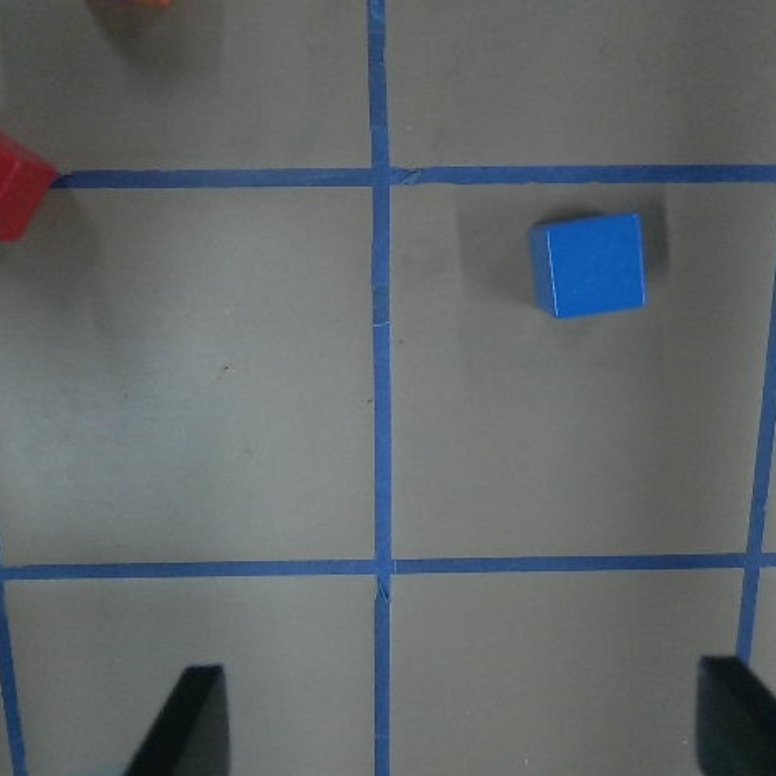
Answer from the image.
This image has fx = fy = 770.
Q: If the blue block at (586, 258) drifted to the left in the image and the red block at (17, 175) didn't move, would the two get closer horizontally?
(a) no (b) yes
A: b
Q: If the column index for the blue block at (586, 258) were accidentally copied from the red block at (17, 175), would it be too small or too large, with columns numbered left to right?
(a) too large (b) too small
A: b
